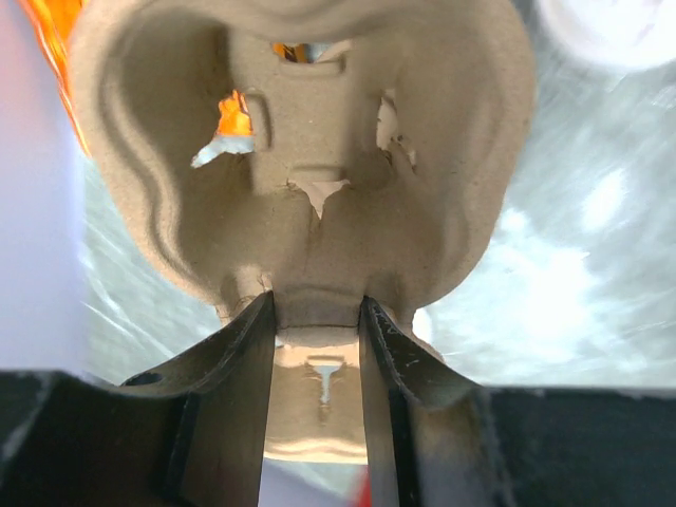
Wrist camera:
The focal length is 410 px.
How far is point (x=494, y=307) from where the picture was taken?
36.3 centimetres
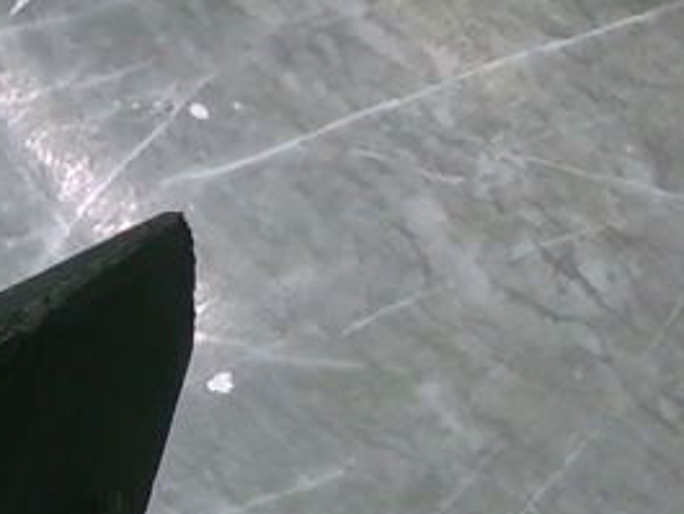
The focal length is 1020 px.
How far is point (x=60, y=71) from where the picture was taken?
43.1 centimetres
